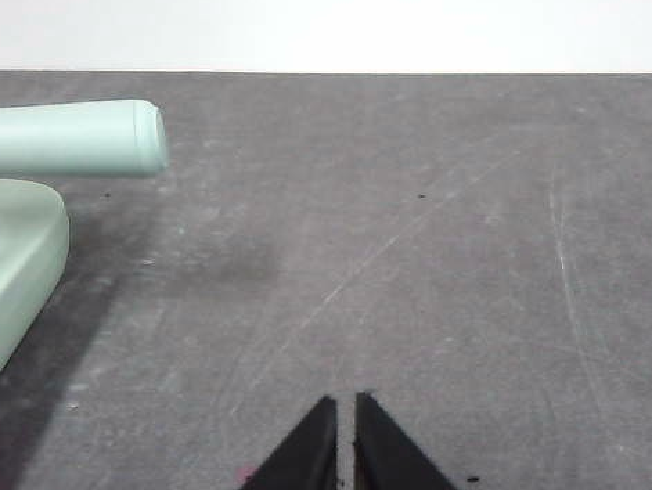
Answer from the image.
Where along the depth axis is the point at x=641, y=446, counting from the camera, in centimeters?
Somewhere near 25.8cm.

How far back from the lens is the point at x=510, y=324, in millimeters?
Maybe 327mm.

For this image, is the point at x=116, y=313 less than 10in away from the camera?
No

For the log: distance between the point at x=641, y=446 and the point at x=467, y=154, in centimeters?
That's roughly 29.9cm.

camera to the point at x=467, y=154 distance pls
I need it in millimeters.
Roughly 511mm from the viewpoint.

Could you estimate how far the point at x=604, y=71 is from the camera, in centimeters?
Around 69.3cm.

